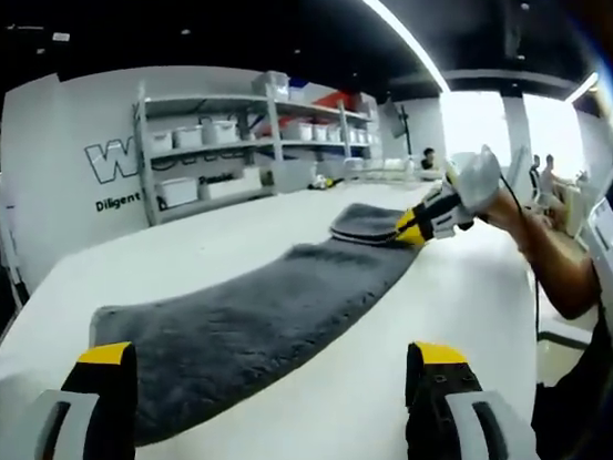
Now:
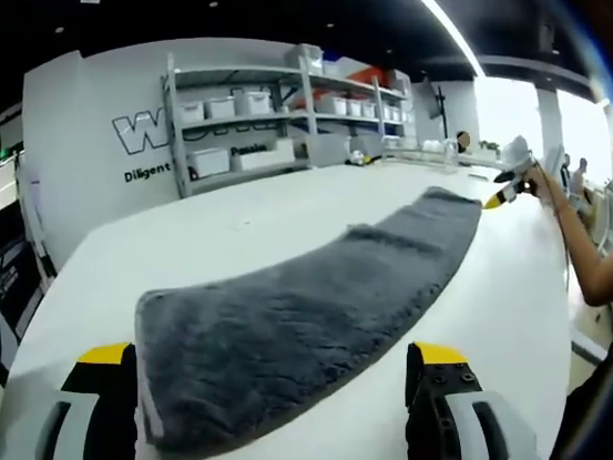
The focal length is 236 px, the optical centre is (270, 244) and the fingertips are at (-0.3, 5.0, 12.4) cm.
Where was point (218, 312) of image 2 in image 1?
[160, 325]
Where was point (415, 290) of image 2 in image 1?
[345, 300]
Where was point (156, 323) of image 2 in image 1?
[108, 334]
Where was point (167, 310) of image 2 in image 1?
[118, 324]
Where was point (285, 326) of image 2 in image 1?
[215, 336]
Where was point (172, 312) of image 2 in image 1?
[122, 325]
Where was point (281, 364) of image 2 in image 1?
[204, 367]
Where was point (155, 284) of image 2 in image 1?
[111, 301]
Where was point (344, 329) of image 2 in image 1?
[268, 338]
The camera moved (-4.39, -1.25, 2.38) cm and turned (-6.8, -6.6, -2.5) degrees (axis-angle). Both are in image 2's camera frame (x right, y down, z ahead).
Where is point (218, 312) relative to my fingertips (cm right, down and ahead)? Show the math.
Match in image 1: (160, 325)
Lens distortion: too large to triangulate
Depth ≈ 22.7 cm
Right of the camera ≈ -5.1 cm
Down from the camera ≈ 6.8 cm
Offset = (right, down, depth) − fingertips = (-5.1, 6.8, 22.7) − (-0.3, 5.0, 12.4) = (-4.8, 1.8, 10.3) cm
If I closed now, would that point be between the fingertips? no
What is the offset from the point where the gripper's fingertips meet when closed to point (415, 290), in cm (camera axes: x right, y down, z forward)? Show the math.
Match in image 1: (345, 300)
Lens distortion: too large to triangulate
Depth ≈ 20.9 cm
Right of the camera ≈ 15.1 cm
Down from the camera ≈ 4.8 cm
Offset = (right, down, depth) − fingertips = (15.1, 4.8, 20.9) − (-0.3, 5.0, 12.4) = (15.4, -0.2, 8.5) cm
If I closed now, would that point be between the fingertips? no
